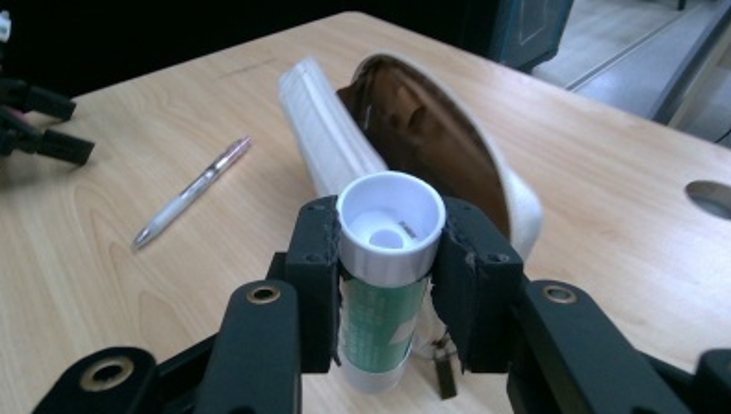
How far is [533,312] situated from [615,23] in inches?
111.26

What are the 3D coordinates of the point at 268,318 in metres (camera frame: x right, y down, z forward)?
(-0.015, 0.018, 0.063)

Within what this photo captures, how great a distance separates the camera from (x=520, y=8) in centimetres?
149.7

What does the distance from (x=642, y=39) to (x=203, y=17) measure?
7.347ft

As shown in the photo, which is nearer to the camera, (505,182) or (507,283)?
(507,283)

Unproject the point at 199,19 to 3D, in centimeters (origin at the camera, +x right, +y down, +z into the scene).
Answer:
(-37.1, -41.8, 88.3)

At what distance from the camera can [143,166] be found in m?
0.364

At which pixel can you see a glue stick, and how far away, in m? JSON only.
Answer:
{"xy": [384, 227], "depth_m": 0.101}

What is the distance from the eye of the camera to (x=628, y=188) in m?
0.343

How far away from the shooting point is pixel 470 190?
0.230 metres

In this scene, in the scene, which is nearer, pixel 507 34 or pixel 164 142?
pixel 164 142

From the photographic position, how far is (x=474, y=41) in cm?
141.5

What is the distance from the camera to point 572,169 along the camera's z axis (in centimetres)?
36.1

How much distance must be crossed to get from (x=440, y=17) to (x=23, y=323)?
140.1 cm

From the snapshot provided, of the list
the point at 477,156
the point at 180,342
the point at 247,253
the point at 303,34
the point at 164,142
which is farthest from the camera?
the point at 303,34

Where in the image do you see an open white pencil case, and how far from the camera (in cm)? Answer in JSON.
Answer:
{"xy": [444, 140], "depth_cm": 24.7}

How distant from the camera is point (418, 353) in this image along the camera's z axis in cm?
22.4

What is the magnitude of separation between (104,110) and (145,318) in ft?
0.972

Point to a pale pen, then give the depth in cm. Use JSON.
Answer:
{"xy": [192, 192], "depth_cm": 32.5}

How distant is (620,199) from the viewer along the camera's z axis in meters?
0.333
